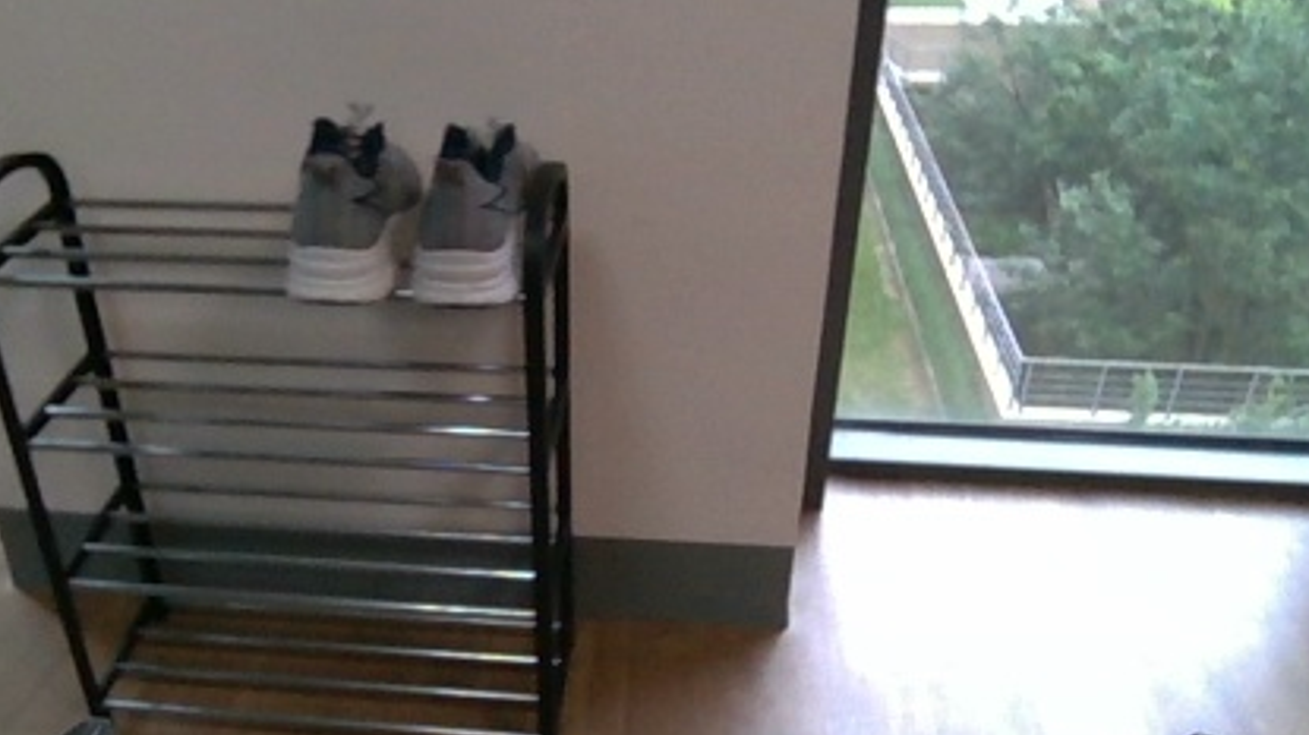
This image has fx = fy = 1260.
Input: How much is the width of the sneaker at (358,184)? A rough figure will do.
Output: 0.09 m
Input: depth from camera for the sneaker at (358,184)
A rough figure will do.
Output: 0.96 m
